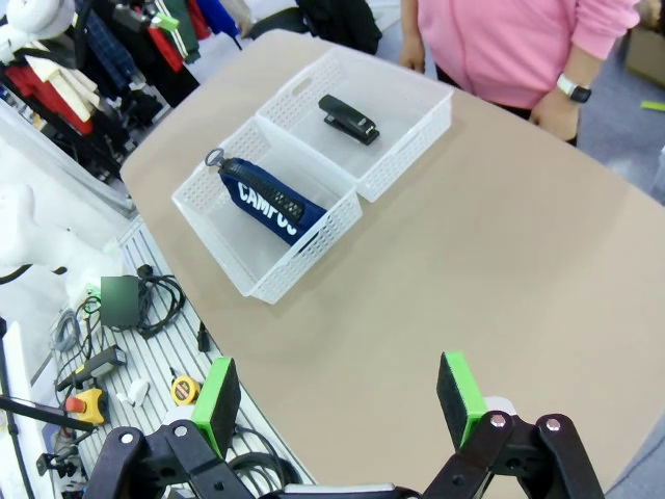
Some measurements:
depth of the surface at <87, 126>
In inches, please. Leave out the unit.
63
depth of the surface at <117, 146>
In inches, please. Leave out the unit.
102
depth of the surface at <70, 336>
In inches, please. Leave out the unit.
35
